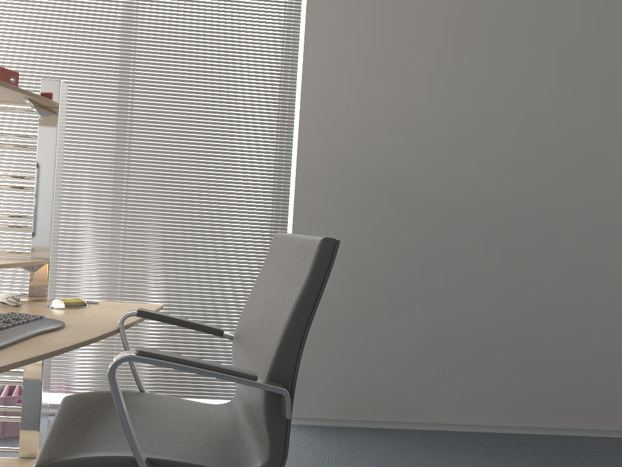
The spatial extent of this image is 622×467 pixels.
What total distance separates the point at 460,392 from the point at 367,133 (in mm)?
1533

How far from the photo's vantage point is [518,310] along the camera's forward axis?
3.04 meters

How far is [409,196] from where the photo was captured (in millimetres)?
2988

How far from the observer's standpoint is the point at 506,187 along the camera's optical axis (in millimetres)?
3025

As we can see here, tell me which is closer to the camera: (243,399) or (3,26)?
(243,399)

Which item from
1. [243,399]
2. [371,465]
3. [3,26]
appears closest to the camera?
[243,399]

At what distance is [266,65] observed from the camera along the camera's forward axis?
2995mm

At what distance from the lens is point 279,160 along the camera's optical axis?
3.00 metres

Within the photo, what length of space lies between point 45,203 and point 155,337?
3.86 feet

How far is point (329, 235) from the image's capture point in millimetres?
2959

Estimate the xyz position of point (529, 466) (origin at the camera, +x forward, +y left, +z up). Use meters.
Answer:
(2.58, -1.05, -1.11)

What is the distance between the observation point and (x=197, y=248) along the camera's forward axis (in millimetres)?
2982

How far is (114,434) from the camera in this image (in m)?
1.28

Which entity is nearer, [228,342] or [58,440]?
[58,440]

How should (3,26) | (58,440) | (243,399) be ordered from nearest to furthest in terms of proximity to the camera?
(58,440) < (243,399) < (3,26)

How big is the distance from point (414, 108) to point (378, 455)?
1820 mm

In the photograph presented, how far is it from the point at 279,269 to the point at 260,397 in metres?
0.38

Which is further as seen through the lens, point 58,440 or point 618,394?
point 618,394

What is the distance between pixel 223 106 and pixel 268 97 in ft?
0.83

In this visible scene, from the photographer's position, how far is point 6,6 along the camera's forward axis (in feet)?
9.51

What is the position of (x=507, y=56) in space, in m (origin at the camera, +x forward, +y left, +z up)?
(3.02, -1.10, 0.99)

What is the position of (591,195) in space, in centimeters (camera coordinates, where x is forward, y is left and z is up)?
(306, -160, 22)

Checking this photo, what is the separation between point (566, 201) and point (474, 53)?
98cm
